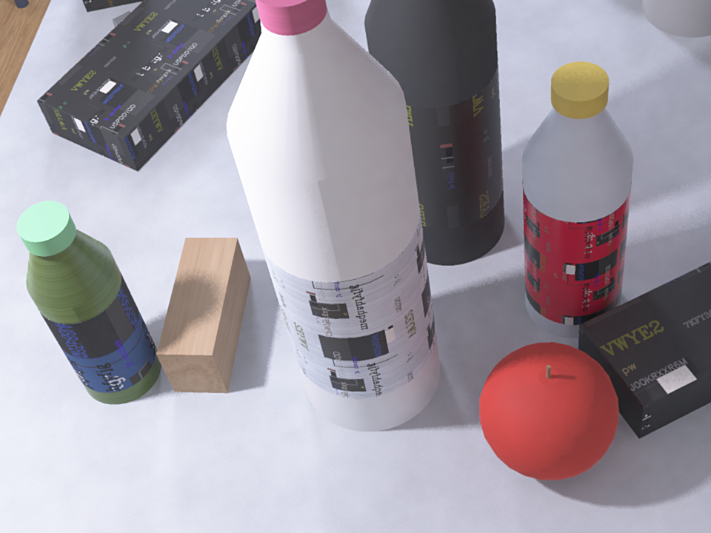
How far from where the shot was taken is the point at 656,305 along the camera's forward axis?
696 millimetres

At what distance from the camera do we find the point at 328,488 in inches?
27.18

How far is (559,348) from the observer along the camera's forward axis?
651 millimetres

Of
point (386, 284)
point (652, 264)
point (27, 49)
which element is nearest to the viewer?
point (386, 284)

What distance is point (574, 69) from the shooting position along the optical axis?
605mm

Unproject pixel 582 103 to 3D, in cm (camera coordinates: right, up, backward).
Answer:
(11.7, 8.4, -59.2)

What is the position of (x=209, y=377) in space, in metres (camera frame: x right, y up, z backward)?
(-0.093, -0.070, -0.728)

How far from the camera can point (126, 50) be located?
0.909 meters

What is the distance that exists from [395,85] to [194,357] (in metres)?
0.246

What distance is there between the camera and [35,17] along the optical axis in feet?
7.992

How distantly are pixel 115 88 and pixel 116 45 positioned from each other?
0.166 feet

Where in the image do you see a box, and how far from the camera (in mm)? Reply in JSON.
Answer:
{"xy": [150, 75], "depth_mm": 886}

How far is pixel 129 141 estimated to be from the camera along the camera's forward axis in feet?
2.803

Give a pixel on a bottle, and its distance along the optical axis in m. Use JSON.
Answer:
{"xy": [338, 215], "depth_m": 0.549}

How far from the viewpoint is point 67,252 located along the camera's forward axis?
2.133 feet

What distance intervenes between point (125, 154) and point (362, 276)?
0.340 meters

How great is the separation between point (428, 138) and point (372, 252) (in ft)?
0.433

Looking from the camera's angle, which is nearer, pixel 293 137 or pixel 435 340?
pixel 293 137
